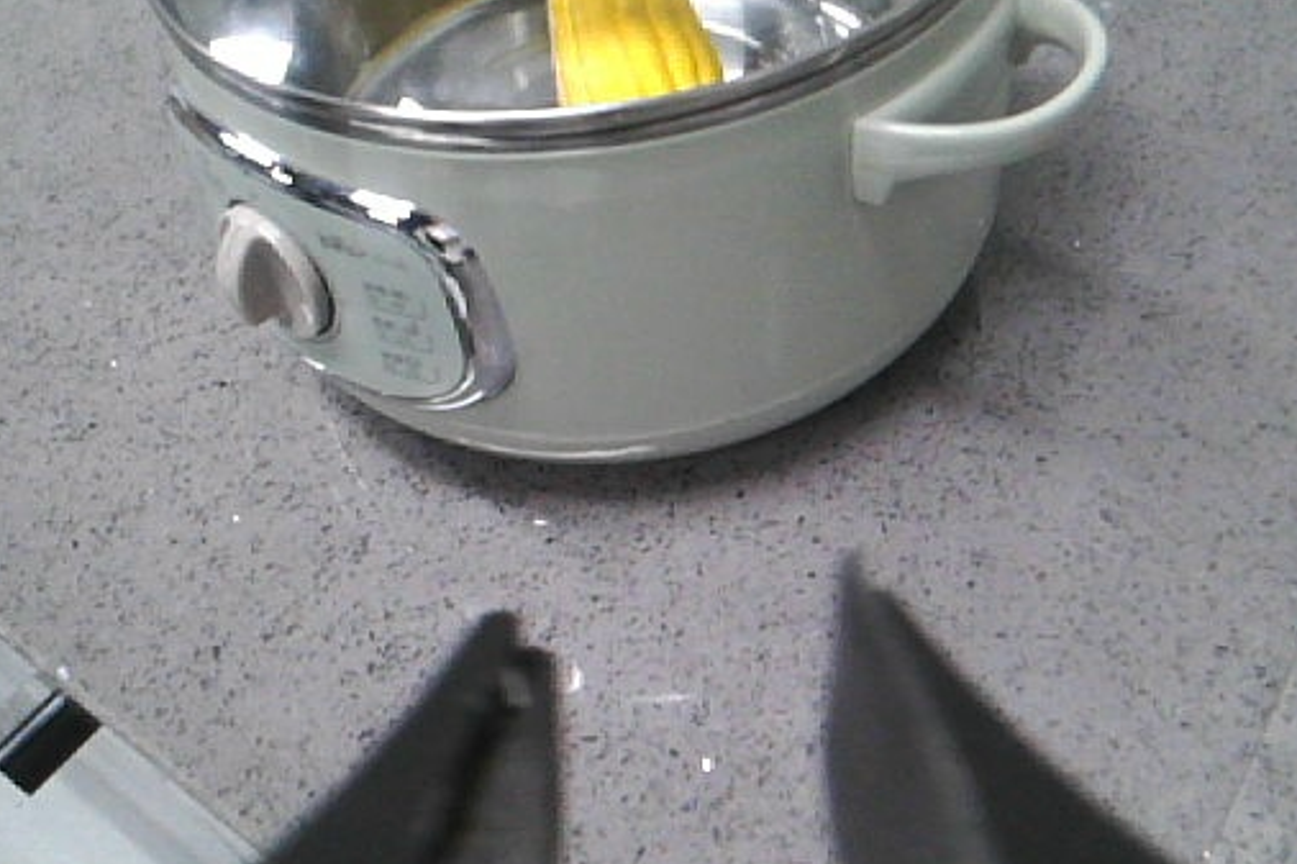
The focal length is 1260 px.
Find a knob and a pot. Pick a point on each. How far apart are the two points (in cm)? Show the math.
Knob: at (267, 275), depth ~ 32.1 cm
Pot: at (660, 275), depth ~ 30.2 cm
Offset across the image ~ 10.0 cm
Depth offset = 32.1 - 30.2 = 1.9 cm
Total distance = sqrt(offset across the image**2 + depth offset**2) = sqrt(10.0**2 + 1.9**2) = 10.2 cm
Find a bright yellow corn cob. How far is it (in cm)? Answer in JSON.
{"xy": [626, 32], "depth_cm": 37.2}
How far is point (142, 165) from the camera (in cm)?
50.6
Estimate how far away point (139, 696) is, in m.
0.345
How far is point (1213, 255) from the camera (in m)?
0.421
